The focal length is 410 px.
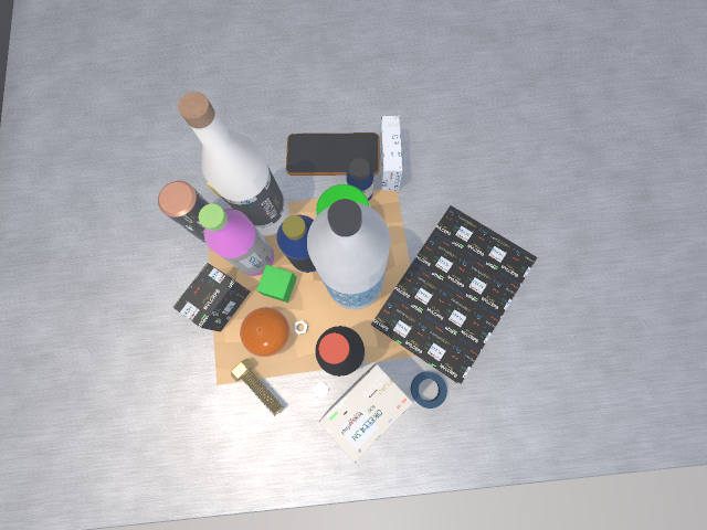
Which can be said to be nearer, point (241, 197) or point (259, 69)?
point (241, 197)

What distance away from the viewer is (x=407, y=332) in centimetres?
60.9

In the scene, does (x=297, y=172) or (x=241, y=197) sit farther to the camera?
(x=297, y=172)

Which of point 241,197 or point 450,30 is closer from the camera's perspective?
point 241,197

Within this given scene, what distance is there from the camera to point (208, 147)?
0.445 m

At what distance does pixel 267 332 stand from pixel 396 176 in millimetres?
305

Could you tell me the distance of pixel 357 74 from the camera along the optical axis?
0.748 metres

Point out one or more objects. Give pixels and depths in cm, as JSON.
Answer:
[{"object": "block", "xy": [276, 283], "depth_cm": 61.7}, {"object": "can", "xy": [183, 207], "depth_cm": 55.2}, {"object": "bottle", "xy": [350, 252], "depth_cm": 38.8}]

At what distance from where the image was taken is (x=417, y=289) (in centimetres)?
62.3

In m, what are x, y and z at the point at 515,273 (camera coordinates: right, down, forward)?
(0.246, 0.013, 0.624)

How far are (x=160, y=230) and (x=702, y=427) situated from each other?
34.87 inches

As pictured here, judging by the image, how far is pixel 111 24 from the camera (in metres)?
0.791

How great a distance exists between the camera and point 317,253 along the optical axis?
1.352ft

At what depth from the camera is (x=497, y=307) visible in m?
0.613

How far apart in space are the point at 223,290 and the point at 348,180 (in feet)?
0.807

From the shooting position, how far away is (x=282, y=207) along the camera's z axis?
633mm

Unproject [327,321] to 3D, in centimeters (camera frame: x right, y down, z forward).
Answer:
(-4.1, 8.9, 64.4)

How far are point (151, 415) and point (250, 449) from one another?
0.526ft
